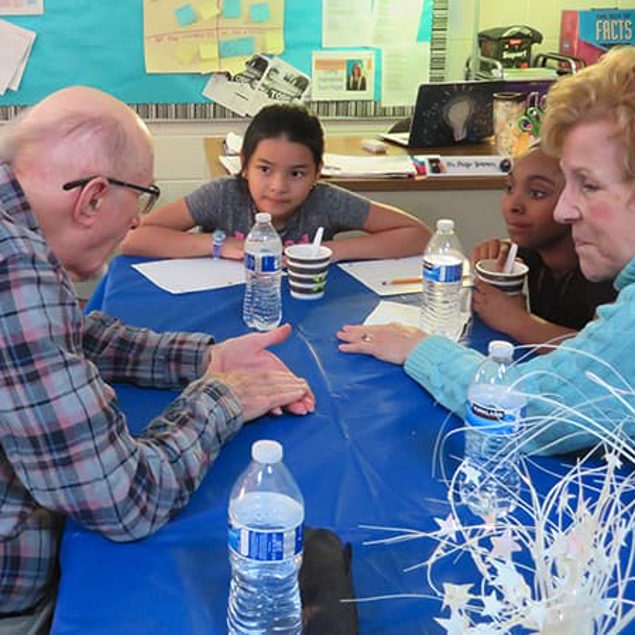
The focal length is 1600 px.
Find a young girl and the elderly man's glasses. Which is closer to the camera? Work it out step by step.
Young girl: at (282, 198), depth ≈ 292.7 cm
Elderly man's glasses: at (141, 189), depth ≈ 189.8 cm
Compare the depths: 189.8 < 292.7
Closer to the camera: elderly man's glasses
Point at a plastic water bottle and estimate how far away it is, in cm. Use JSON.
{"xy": [491, 436], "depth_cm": 185.8}
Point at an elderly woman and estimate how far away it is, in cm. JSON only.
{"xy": [625, 239], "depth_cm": 200.1}
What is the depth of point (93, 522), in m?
1.73
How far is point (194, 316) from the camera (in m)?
2.50
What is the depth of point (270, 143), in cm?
293.2
